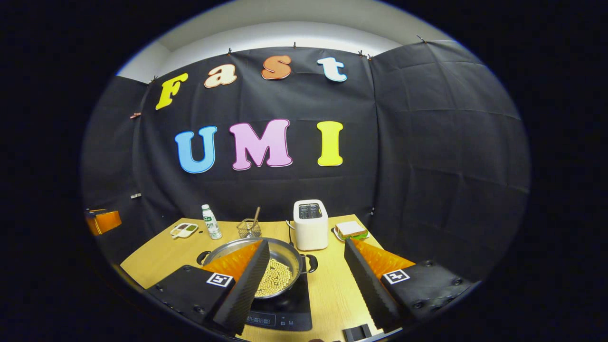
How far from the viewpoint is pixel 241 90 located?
0.80 metres

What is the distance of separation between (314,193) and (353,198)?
0.965 feet

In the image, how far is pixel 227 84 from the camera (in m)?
0.78

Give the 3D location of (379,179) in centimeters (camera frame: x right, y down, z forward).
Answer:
(54.5, 3.6, 101.9)

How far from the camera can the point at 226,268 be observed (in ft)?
0.25

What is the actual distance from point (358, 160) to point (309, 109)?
50.9 centimetres

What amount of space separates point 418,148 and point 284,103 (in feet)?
2.92

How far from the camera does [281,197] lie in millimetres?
957

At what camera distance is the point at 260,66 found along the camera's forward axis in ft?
2.59

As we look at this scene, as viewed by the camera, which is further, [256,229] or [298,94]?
[298,94]

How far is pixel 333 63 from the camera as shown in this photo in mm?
872

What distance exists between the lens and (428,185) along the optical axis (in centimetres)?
65.6

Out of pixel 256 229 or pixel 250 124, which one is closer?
pixel 256 229

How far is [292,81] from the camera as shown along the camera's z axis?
0.85 metres

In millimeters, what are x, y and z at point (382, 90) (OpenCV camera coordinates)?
(592, -724, 877)

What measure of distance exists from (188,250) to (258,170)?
0.67 meters
